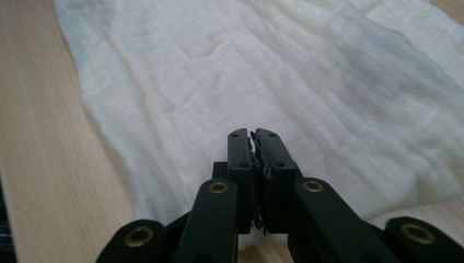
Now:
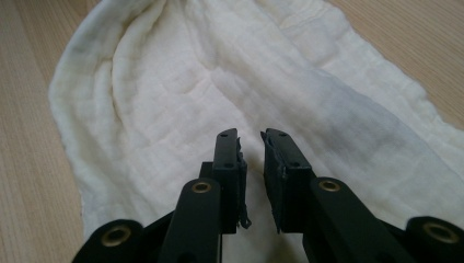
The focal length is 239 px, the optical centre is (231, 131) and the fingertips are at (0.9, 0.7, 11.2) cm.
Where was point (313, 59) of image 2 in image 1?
[359, 7]
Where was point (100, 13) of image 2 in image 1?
out of view
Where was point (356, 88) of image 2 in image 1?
[401, 33]
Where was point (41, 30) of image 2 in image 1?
out of view
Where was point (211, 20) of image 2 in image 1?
out of view
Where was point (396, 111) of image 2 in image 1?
[440, 54]
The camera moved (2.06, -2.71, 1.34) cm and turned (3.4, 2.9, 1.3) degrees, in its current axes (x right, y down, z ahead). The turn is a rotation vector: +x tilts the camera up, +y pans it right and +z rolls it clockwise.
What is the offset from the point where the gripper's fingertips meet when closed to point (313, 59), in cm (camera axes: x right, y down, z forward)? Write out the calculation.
Same point in image 1: (359, 7)
Lens distortion: small
Corrected for the turn = (359, 7) rotated by (-3.4, -2.9, -1.3) degrees = (338, 25)
Shift in y = 25 - 59 = -34 px
Pixels from centre = 25 - 131 = -106 px
Depth = (focal length * move down - pixels from centre * move ahead) / shift = (239 * (-2.71) - (-106) * 1.34) / (-34) = (-647.69 - (-142.04)) / (-34) = -505.65 / (-34) = 14.9 cm
Right of the camera = (x - centre x) * depth / focal length = (313 - 231) * 14.9 / 239 = 5.1 cm
Down from the camera = (y - centre y) * depth / focal length = (59 - 131) * 14.9 / 239 = -4.5 cm
Offset = (right, down, depth) - fingertips = (5.1, -4.5, 14.9) - (0.9, 0.7, 11.2) = (4.2, -5.2, 3.7) cm
Is that point where the fingertips would close? no
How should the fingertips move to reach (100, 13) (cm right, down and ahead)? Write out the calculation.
Same point in image 1: out of view, so can't triangulate
Depth by eye ≈ 15.0 cm
Right of the camera ≈ -8.4 cm
Down from the camera ≈ -7.5 cm
Offset = (right, down, depth) - fingertips = (-8.4, -7.5, 15.0) - (0.9, 0.7, 11.2) = (-9.3, -8.2, 3.8) cm
Is that point where the fingertips would close? no
